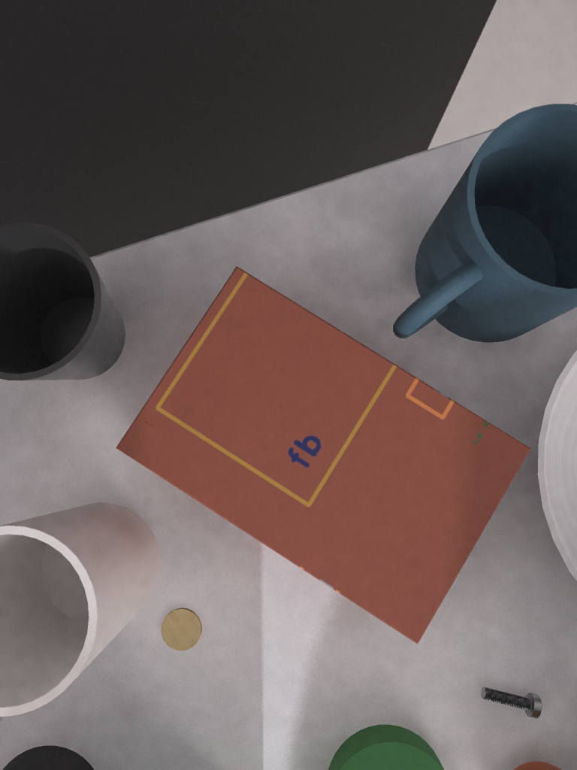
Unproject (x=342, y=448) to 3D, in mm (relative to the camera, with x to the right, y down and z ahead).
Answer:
(24, 28, 264)

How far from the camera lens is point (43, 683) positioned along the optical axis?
227 mm

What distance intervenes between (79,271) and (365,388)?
154mm

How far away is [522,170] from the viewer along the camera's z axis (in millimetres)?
298

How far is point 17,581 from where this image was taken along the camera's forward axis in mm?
286

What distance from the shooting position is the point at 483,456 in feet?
0.865

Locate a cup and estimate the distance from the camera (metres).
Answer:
(53, 308), 0.331 metres

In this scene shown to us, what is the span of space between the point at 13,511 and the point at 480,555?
0.255 metres

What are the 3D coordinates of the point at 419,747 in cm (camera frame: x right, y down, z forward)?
(6.5, 18.0, 29.2)

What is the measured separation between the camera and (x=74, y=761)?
301mm

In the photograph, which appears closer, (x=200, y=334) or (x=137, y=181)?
(x=200, y=334)

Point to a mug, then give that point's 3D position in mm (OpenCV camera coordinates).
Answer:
[515,226], at (130, -91, 339)

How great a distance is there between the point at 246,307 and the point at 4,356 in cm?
12.0

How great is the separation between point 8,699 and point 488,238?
1.044 ft

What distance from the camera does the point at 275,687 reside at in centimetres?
31.2

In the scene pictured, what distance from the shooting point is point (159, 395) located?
0.266 metres

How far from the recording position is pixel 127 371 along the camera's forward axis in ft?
1.087
